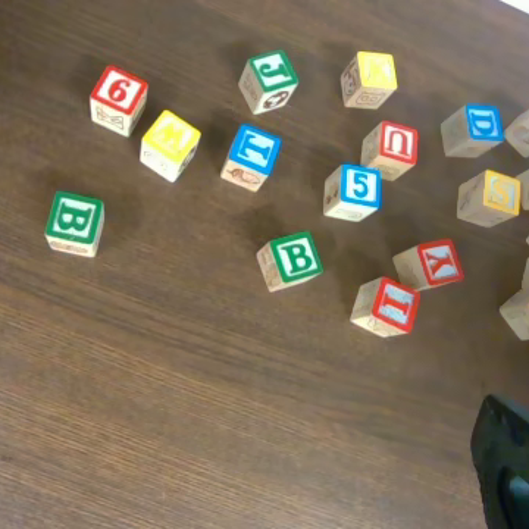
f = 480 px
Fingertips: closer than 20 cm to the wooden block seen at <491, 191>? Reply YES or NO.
NO.
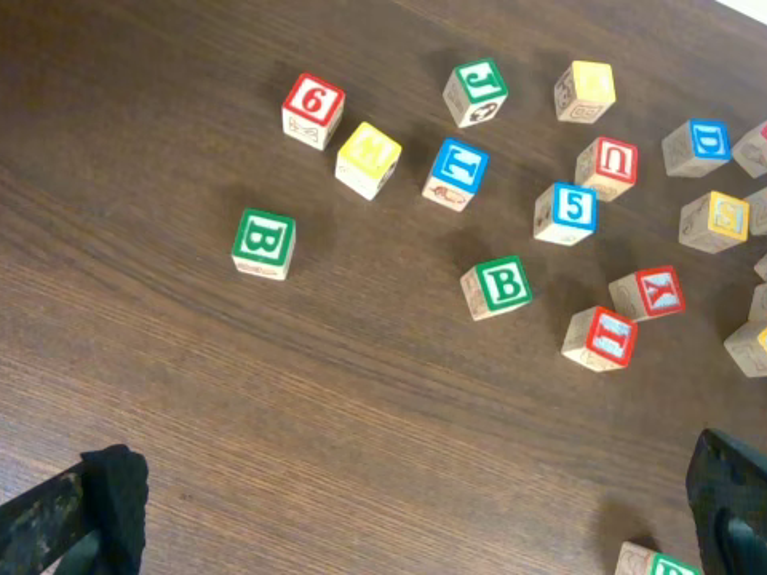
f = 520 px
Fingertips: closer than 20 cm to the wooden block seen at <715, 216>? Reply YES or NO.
NO.
